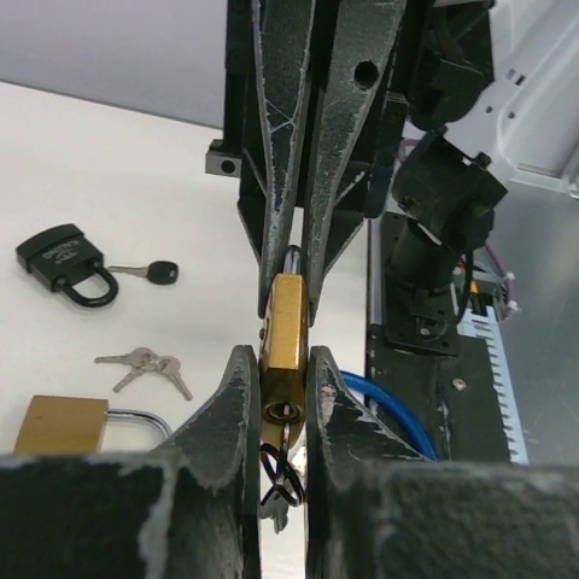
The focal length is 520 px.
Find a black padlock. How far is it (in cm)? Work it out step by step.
Position in the image: (57, 256)
Edge pixels: (50, 288), (92, 246)
Apparent size = sqrt((92 - 50)**2 + (288 - 246)**2) = 59 px
Physical size ~ 5.1 cm
Distance = focal length * physical size / apparent size = 520 * 5.1 / 59 = 44.9 cm
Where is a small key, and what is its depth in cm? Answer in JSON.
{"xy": [159, 272], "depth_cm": 47.2}
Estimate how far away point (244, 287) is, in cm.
48.7
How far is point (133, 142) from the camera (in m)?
0.620
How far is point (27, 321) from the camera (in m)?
0.415
